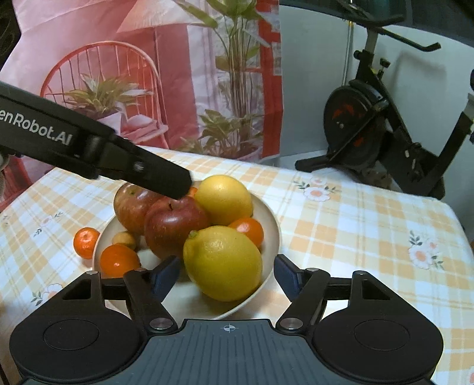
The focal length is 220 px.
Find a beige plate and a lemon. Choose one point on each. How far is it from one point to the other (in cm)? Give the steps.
Beige plate: at (185, 301), depth ~ 18.1 cm
Lemon: at (222, 261), depth ~ 14.9 cm
Gap in the image plane ~ 5.8 cm
Depth gap = 18.1 - 14.9 = 3.2 cm
Straight-line distance = sqrt(gap in the image plane**2 + depth gap**2) = sqrt(5.8**2 + 3.2**2) = 6.6 cm
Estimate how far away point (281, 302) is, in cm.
17.7
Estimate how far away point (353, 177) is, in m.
1.156
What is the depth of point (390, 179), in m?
0.998
